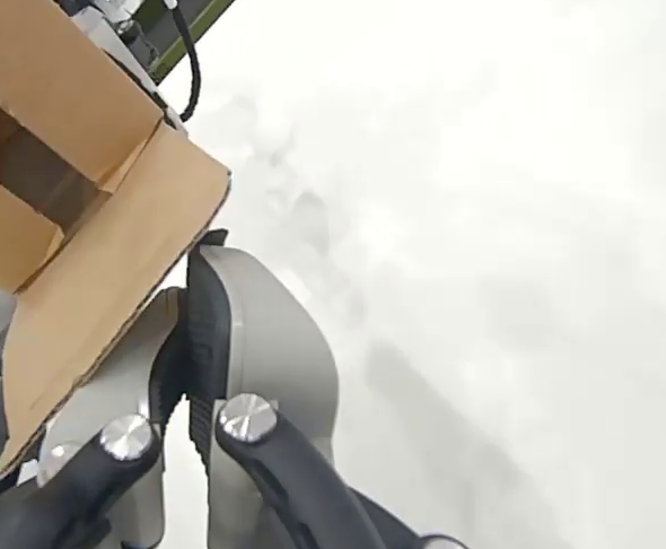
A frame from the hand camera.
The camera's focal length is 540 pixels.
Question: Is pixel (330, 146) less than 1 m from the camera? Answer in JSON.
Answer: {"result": true}

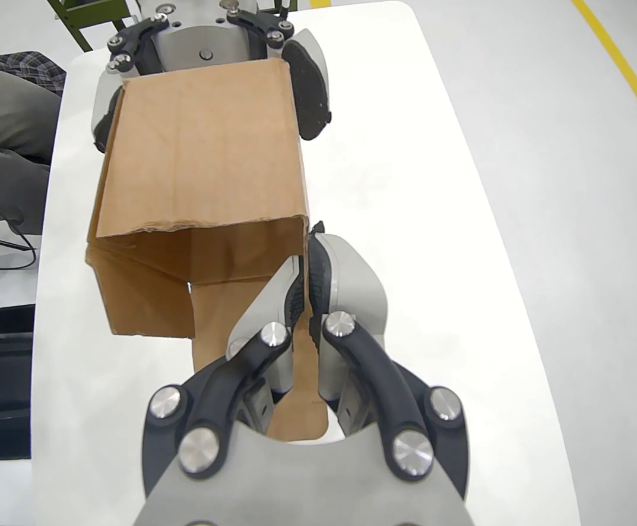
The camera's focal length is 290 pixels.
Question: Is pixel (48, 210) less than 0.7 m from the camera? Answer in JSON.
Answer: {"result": true}

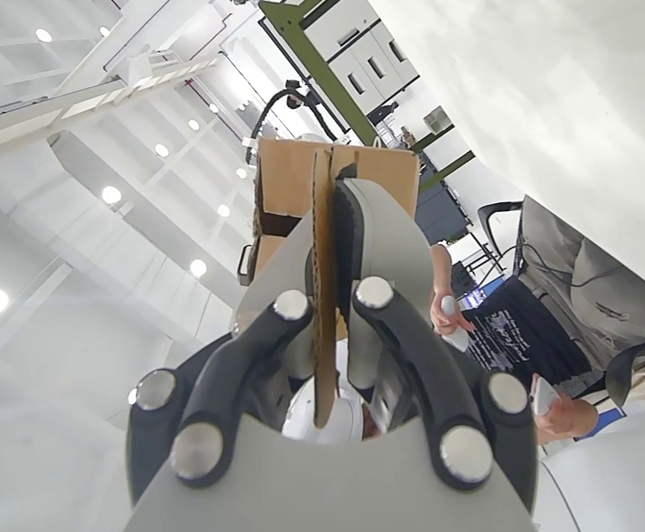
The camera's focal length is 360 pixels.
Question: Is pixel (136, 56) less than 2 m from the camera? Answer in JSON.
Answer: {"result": false}

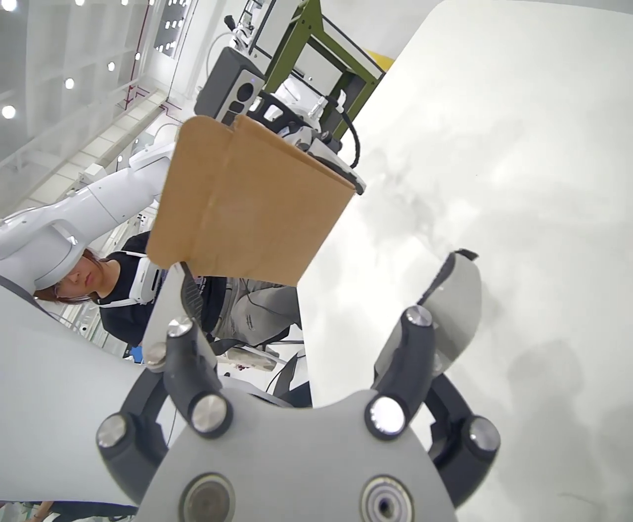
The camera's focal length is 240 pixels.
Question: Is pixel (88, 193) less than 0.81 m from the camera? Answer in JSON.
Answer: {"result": true}

